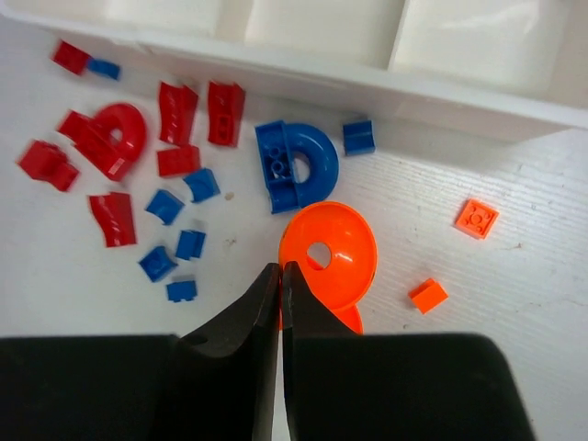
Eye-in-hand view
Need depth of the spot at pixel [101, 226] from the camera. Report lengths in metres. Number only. 0.216
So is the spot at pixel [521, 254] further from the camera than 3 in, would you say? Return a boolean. true
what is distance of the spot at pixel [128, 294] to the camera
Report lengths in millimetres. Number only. 226
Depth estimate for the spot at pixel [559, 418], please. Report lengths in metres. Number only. 0.187
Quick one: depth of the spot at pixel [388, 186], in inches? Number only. 7.9
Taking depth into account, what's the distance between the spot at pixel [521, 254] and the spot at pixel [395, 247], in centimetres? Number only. 6.5
